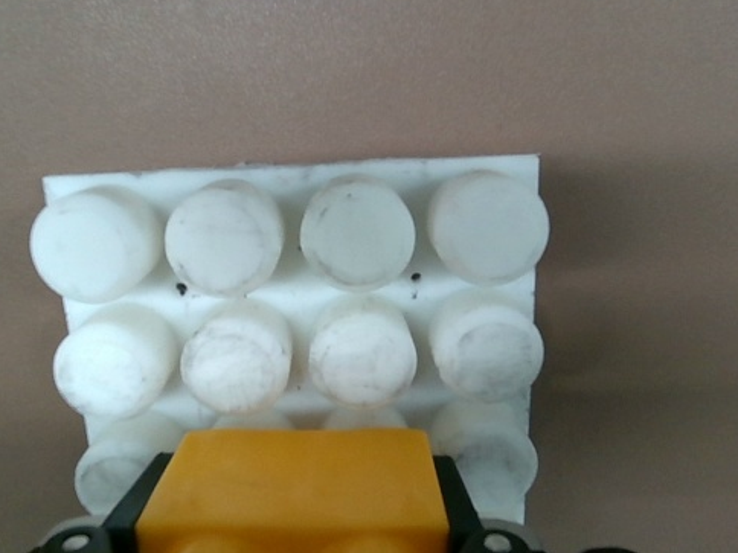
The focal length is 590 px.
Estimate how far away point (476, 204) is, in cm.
13.0
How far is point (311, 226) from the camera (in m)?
0.129
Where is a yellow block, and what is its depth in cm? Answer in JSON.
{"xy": [273, 524], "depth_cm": 10.8}
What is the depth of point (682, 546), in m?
0.188
